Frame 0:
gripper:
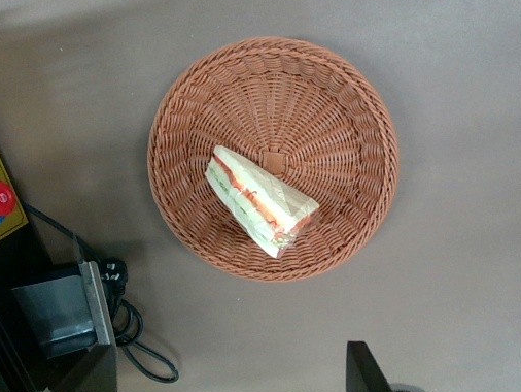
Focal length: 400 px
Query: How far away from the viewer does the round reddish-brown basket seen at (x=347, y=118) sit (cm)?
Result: 48.6cm
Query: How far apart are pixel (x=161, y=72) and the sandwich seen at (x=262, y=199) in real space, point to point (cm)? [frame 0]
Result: 20.4cm
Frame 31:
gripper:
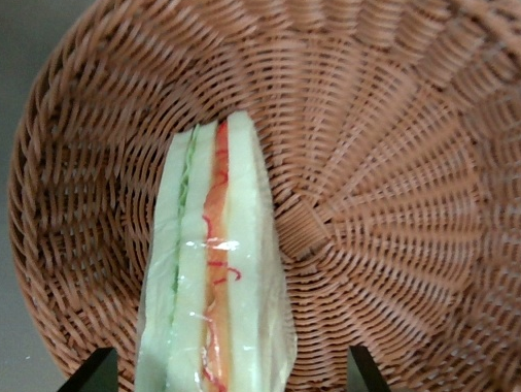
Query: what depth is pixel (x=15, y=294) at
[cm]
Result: 28.0cm
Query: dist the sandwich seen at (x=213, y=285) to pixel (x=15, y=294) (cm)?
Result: 19.2cm
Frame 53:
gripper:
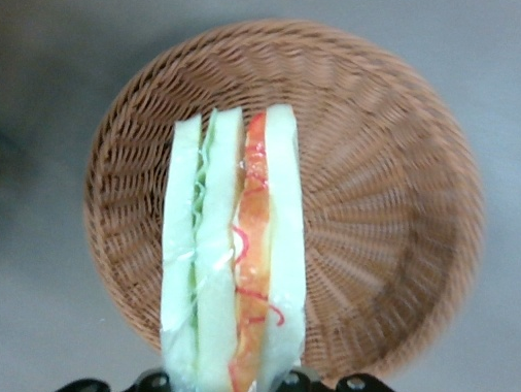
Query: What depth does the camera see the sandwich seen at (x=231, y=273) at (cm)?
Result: 12.1cm
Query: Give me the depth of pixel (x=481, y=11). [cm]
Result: 27.3cm
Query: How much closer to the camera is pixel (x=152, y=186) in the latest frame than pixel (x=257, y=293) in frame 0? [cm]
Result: 24.4cm
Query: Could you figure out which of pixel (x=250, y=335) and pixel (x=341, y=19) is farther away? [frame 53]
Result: pixel (x=341, y=19)
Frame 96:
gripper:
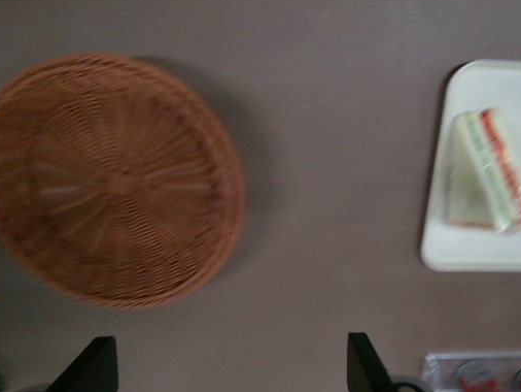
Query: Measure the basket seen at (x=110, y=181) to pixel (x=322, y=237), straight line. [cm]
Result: 26.9cm
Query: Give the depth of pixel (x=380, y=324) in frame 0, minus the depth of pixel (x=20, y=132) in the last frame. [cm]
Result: 12.8cm
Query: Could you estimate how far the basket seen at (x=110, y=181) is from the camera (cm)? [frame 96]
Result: 48.6cm
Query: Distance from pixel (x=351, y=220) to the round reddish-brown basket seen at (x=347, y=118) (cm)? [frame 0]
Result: 12.9cm
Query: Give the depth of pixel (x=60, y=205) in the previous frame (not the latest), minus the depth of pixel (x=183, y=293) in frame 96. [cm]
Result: -11.2cm
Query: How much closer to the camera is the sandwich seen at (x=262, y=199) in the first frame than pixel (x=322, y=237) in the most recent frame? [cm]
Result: 7.9cm
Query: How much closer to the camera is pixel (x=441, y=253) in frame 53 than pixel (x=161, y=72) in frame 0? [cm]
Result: 20.3cm
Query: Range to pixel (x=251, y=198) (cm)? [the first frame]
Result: 44.1cm
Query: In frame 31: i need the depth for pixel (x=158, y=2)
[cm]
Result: 18.3cm
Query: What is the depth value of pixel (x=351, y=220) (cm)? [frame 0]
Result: 50.6cm
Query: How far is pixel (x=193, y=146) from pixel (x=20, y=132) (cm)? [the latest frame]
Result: 18.7cm
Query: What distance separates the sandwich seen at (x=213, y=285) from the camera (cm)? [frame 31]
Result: 16.0cm
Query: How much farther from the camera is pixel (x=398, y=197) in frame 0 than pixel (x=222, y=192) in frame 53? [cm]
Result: 39.0cm
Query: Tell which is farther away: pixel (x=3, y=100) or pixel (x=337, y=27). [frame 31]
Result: pixel (x=3, y=100)
